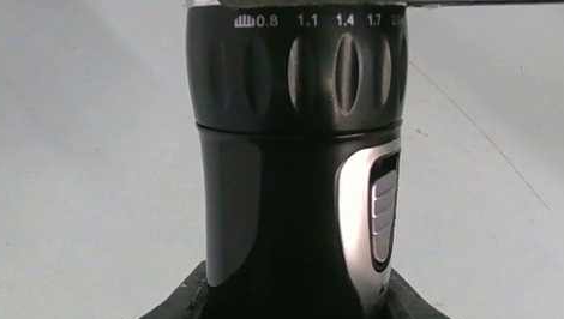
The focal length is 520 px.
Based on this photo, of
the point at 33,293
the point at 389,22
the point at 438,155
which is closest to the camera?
the point at 389,22

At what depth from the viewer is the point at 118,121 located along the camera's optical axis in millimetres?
318

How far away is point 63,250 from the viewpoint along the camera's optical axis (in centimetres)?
29.9

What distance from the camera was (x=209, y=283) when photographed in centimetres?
11.2

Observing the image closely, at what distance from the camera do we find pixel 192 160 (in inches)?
12.36

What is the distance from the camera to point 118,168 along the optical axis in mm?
311

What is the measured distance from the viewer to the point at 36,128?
31.5cm

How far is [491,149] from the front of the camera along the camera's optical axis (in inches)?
12.69

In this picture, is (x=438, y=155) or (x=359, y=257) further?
(x=438, y=155)

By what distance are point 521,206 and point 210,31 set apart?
27.9cm

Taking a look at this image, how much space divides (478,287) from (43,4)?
0.318 meters

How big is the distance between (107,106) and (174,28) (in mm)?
64

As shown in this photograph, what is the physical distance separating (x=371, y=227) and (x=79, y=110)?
262 millimetres

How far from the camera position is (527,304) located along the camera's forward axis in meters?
0.300

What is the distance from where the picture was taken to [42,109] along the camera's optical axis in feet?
1.044

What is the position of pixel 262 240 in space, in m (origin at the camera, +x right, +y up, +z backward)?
(-0.004, -0.016, -0.098)

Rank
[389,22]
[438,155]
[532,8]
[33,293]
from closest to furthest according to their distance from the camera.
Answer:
[389,22] → [33,293] → [438,155] → [532,8]

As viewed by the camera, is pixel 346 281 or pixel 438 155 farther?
pixel 438 155

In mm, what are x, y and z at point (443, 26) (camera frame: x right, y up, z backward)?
(106, 86, -341)

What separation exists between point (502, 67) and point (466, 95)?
32 mm

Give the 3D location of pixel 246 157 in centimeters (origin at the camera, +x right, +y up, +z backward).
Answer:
(-0.6, 0.0, -9.5)

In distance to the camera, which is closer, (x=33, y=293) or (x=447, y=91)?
(x=33, y=293)
